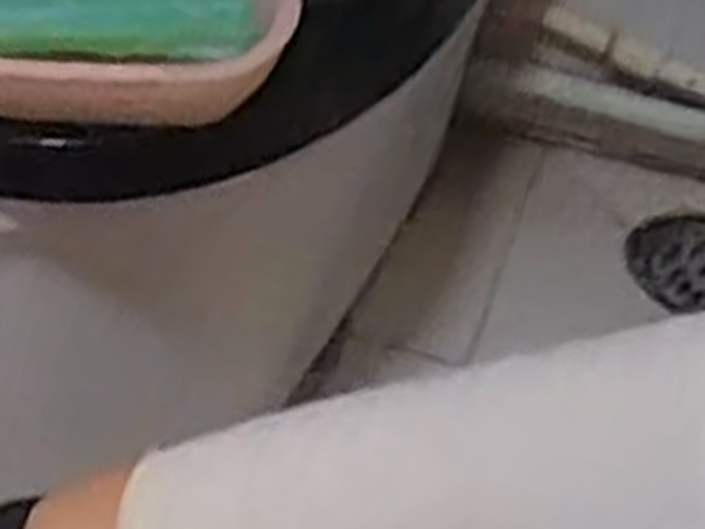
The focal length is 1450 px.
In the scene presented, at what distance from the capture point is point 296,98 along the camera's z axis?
2.084ft

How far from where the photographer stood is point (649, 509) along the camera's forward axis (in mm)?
334

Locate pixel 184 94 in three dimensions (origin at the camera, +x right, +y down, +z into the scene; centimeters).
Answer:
(-6.3, -6.3, 53.9)

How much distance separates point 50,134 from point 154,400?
7.82 inches

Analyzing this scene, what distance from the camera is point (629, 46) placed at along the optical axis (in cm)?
125.6

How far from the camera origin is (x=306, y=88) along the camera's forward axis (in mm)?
637

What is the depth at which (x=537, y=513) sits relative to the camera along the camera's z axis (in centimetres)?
34.1

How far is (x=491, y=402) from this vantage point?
0.369 metres

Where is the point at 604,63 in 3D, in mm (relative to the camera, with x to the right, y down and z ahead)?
(205, -169, 1264)

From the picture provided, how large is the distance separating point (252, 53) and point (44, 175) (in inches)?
4.26

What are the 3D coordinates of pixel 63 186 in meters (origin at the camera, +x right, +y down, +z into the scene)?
(-0.118, -0.032, 0.589)

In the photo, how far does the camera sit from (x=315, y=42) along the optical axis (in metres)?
0.628

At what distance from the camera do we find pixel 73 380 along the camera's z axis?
70.4 cm

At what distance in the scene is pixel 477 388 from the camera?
375mm
